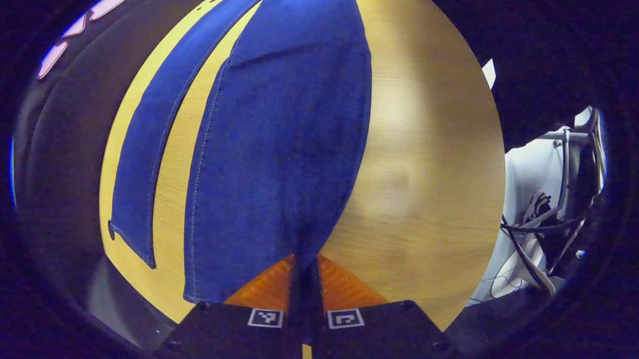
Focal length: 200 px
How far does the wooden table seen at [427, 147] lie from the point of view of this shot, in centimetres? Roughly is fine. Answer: 13 cm
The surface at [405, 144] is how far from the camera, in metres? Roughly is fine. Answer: 0.14 m
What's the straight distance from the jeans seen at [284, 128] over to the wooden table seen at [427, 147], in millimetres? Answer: 118 mm
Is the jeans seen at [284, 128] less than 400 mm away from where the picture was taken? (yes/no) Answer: yes
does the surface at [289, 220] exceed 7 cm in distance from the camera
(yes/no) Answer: yes
